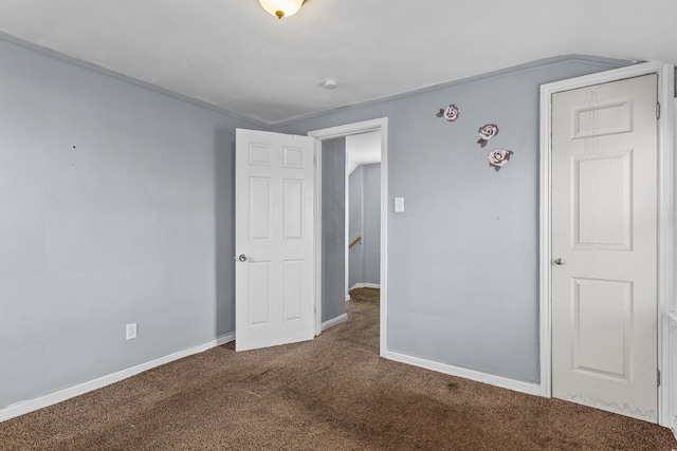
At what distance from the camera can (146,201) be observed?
2.87 metres

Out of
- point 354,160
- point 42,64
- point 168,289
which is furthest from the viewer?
point 354,160

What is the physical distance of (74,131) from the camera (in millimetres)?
2441

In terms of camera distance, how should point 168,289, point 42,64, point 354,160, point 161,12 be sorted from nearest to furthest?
point 161,12 → point 42,64 → point 168,289 → point 354,160

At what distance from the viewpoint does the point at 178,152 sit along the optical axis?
3.11 m

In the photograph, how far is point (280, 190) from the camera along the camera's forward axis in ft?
11.5

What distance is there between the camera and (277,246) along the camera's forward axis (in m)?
3.48

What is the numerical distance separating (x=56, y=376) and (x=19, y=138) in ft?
5.00

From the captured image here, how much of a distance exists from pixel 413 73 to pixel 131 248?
2.51 metres

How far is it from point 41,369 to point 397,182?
2831 millimetres

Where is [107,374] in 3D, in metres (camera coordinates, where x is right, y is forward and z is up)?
(-1.67, 2.60, -1.08)

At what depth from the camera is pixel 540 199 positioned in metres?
2.43

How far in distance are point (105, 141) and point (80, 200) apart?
0.47 m

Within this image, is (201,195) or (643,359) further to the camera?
(201,195)

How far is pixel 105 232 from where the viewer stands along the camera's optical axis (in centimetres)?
260

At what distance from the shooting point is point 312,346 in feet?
11.1

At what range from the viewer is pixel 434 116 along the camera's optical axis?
9.49 feet

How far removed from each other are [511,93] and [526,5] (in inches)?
32.3

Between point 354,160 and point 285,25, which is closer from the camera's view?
point 285,25

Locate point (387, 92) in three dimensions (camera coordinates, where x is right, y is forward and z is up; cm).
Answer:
(42, 303, 113)

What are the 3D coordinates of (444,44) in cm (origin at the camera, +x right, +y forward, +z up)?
(66, 223, 112)

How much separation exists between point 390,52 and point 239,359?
2.68 metres

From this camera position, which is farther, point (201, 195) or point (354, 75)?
point (201, 195)
